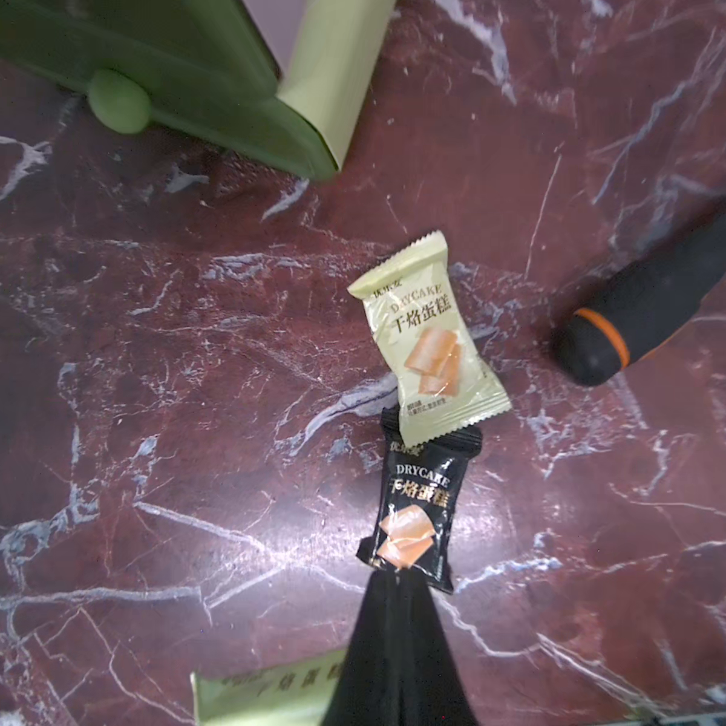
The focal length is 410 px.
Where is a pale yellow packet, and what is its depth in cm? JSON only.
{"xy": [449, 386], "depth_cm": 19.9}
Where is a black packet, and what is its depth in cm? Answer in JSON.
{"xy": [425, 470], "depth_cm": 20.6}
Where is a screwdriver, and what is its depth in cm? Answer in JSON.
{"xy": [647, 300], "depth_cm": 17.7}
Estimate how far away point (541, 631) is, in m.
0.219
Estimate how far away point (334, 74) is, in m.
0.158
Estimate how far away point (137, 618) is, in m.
0.238
